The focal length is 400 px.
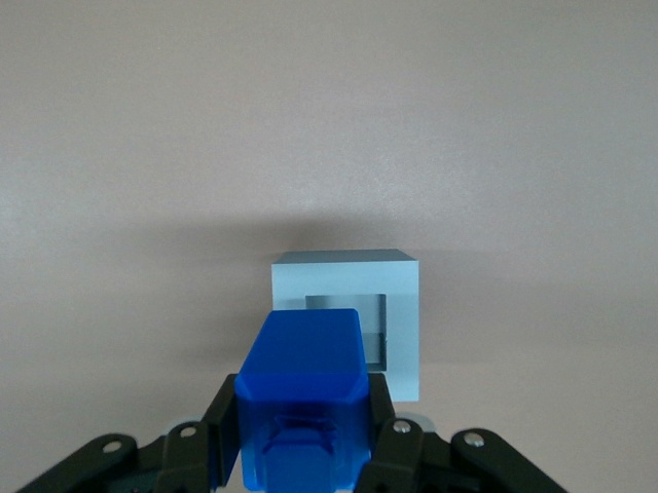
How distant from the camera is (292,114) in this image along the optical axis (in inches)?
12.19

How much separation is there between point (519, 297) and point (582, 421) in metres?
0.12

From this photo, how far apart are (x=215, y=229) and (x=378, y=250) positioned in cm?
13.2

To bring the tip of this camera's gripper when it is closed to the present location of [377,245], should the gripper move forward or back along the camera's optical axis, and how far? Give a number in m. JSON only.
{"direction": "forward", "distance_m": 0.165}

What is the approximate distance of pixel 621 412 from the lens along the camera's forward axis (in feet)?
1.10

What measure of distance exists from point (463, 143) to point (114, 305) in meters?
0.31

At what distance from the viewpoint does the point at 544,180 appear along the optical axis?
316 mm

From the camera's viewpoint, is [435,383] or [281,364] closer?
[281,364]

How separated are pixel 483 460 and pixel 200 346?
0.913ft

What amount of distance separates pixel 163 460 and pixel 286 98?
27.2cm

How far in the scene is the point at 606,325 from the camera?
32.8 cm

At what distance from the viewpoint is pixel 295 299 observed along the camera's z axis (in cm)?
24.4

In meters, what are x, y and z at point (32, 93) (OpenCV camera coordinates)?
(-0.235, -0.120, 0.306)

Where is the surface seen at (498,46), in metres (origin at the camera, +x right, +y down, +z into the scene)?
(0.128, -0.157, 0.306)

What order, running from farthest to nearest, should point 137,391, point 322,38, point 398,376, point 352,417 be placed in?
point 137,391, point 322,38, point 398,376, point 352,417

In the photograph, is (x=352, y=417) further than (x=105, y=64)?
No

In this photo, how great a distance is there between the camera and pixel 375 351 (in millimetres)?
256

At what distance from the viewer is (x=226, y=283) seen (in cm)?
32.2

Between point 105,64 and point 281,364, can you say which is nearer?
point 281,364

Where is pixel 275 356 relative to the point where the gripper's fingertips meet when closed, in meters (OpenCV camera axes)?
(-0.014, -0.009, 0.003)

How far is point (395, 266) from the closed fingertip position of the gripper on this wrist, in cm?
10.7

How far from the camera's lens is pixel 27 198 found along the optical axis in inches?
12.35

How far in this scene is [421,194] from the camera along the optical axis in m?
0.32

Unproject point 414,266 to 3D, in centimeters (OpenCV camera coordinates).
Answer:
(5.0, 1.2, 24.2)

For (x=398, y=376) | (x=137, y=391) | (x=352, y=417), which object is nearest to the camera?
(x=352, y=417)

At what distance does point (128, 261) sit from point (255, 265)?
10.4 centimetres

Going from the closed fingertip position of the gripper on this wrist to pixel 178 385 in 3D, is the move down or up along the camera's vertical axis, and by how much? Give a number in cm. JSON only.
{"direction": "down", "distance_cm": 6.3}
